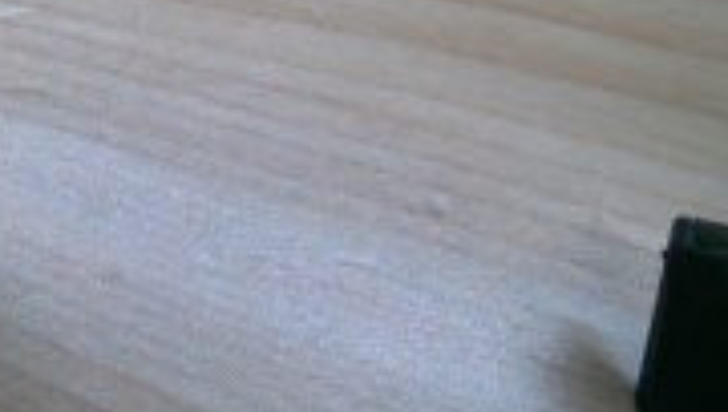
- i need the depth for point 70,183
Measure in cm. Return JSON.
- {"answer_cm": 10.9}
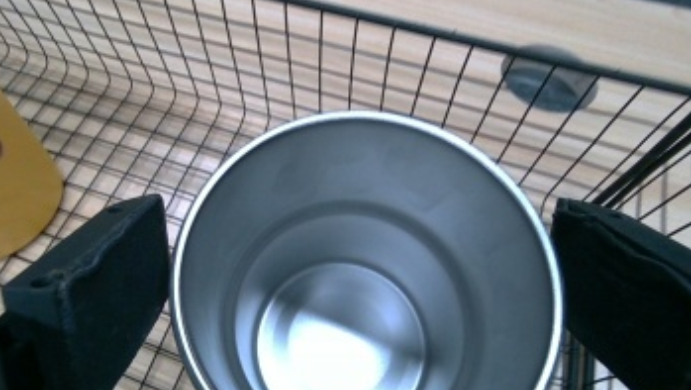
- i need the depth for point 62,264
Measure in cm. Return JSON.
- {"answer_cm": 6.0}
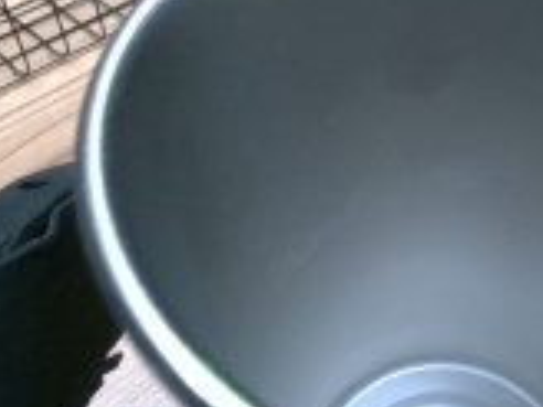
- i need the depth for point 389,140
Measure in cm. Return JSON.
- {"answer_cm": 11.5}
